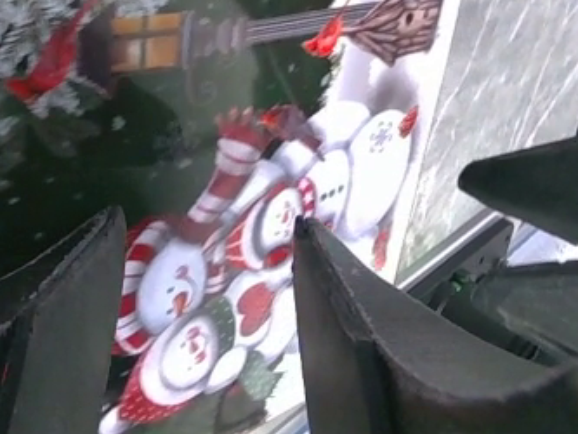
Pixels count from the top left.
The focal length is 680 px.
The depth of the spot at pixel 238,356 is 209 mm.
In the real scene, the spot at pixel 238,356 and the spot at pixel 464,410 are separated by 166 mm, point to point.
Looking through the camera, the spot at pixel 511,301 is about 211 mm away.
